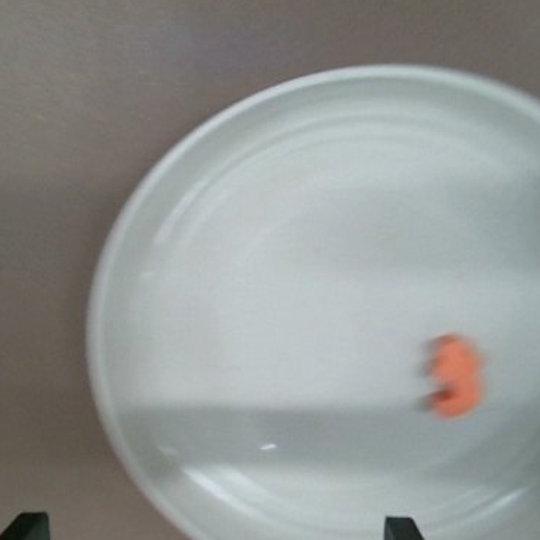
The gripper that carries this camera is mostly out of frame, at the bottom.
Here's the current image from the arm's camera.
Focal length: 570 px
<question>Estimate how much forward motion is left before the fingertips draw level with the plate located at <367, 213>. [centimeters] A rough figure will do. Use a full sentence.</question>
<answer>In the pointing direction, the distance still to close between the jaws and the plate located at <367, 213> is 5 centimeters.</answer>
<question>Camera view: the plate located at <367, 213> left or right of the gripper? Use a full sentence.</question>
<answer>Horizontally, the plate located at <367, 213> is offset from the gripper to the right.</answer>
